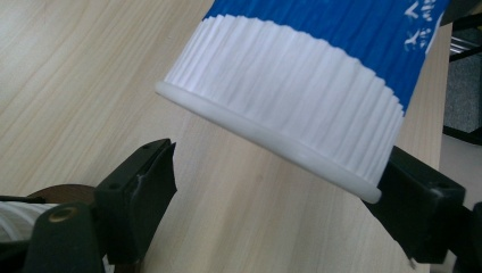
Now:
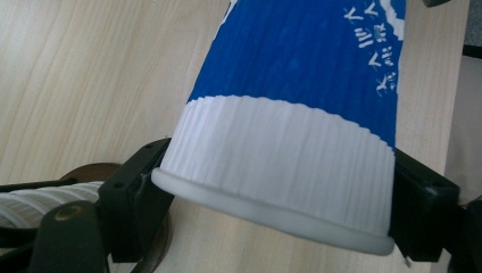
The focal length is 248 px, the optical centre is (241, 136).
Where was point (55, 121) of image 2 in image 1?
[38, 133]
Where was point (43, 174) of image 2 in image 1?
[7, 190]
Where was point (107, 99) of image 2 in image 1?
[101, 119]
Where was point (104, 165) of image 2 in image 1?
[82, 187]
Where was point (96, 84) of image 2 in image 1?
[93, 103]
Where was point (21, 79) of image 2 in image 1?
[13, 85]
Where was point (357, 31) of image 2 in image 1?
moved
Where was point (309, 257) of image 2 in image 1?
out of view
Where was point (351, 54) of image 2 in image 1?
moved
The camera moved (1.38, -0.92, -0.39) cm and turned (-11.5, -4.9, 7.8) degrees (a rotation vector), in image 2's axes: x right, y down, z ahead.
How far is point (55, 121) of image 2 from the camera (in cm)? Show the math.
In image 1: (38, 133)
Lens distortion: small
Without the rotation = (38, 133) rotated by (11.5, 4.9, -7.8) degrees = (67, 109)
Disparity in x = 67 - 55 = 12 px
Pixels from centre = 67 - 241 = -174 px
Depth = (focal length * move right - pixels from centre * move ahead) / disparity = (248 * 1.38 - (-174) * (-0.39)) / 12 = (342.24 - 67.86) / 12 = 274.38 / 12 = 22.9 cm
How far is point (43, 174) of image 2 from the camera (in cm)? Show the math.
In image 1: (7, 190)
Lens distortion: small
Without the rotation = (7, 190) rotated by (11.5, 4.9, -7.8) degrees = (56, 164)
Disparity in x = 56 - 43 = 13 px
Pixels from centre = 56 - 241 = -185 px
Depth = (focal length * move right - pixels from centre * move ahead) / disparity = (248 * 1.38 - (-185) * (-0.39)) / 13 = (342.24 - 72.15) / 13 = 270.09 / 13 = 20.8 cm
